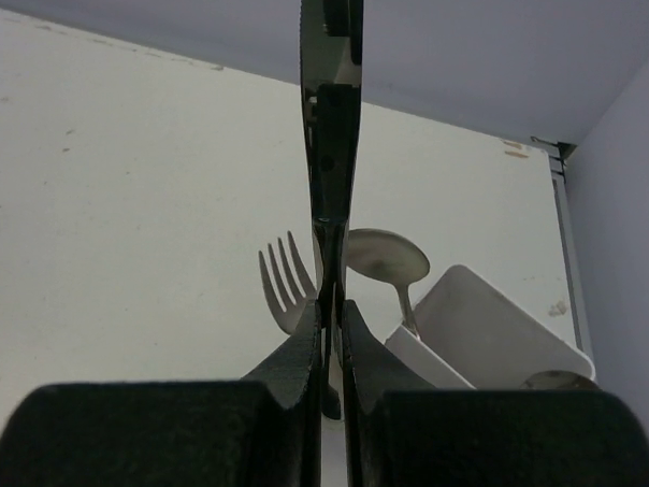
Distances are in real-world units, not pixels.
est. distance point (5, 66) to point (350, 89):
22.6 inches
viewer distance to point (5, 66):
19.7 inches
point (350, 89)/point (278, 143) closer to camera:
point (350, 89)
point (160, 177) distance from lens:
16.9 inches
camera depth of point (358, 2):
3.6 inches
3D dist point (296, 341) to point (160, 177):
14.7 inches
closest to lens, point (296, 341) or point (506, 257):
point (296, 341)
